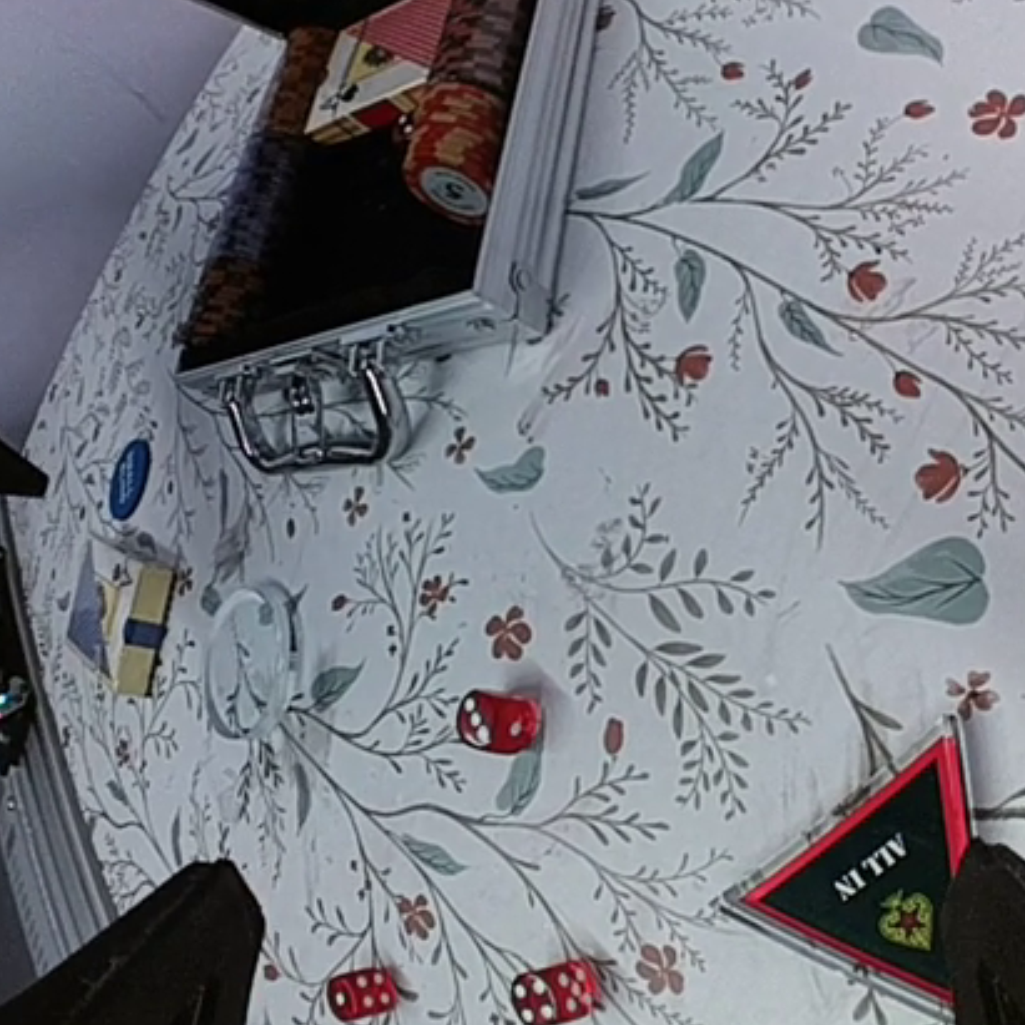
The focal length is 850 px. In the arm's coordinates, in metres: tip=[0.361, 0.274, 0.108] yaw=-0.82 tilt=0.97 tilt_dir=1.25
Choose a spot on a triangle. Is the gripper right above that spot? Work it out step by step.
Triangle: pixel (861, 896)
Going straight down, the gripper lands at: (857, 846)
Offset right in the picture: about 0.001 m
Offset up in the picture: about -0.012 m
Picture right, in the arm's axes = (cos(yaw), sin(yaw)) = (cos(-0.82), sin(-0.82)) = (0.682, -0.731)
Picture up, in the arm's axes = (-sin(yaw), cos(yaw)) = (0.731, 0.682)
Move = offset right * picture right + offset up * picture up = 0.001 * (0.682, -0.731) + (-0.012) * (0.731, 0.682) = (-0.008, -0.009) m
Goal = tip + move = (0.361, 0.274) + (-0.008, -0.009) = (0.353, 0.265) m
Distance to move = sqrt((-0.008)^2 + (-0.009)^2) = 0.012 m
Lined up (within 0.02 m)? 0.012 < 0.02, so yes
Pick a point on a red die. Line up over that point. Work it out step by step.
Red die: pixel (562, 993)
Going straight down, the gripper lands at: (857, 846)
Offset right in the picture: about -0.075 m
Offset up in the picture: about -0.038 m
Picture right, in the arm's axes = (cos(yaw), sin(yaw)) = (cos(-0.82), sin(-0.82)) = (0.682, -0.731)
Picture up, in the arm's axes = (-sin(yaw), cos(yaw)) = (0.731, 0.682)
Move = offset right * picture right + offset up * picture up = -0.075 * (0.682, -0.731) + (-0.038) * (0.731, 0.682) = (-0.079, 0.029) m
Goal = tip + move = (0.361, 0.274) + (-0.079, 0.029) = (0.282, 0.303) m
Distance to move = sqrt((-0.079)^2 + 0.029^2) = 0.084 m
Lined up before moving (within 0.02 m)? 0.084 >= 0.02, so no
